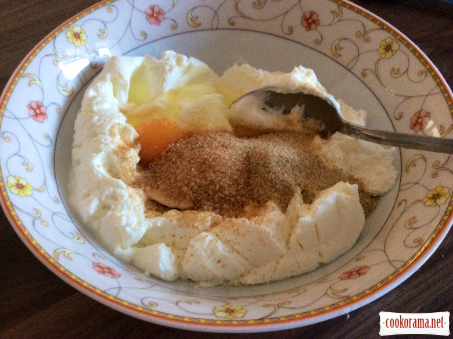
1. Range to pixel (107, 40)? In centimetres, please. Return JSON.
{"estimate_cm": 28.7}
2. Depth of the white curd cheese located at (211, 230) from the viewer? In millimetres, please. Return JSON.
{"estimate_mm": 233}
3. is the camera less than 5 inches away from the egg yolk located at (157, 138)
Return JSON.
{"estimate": false}
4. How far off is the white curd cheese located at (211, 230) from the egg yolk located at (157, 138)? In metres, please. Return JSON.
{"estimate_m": 0.062}
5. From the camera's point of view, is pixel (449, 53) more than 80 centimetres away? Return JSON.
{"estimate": false}
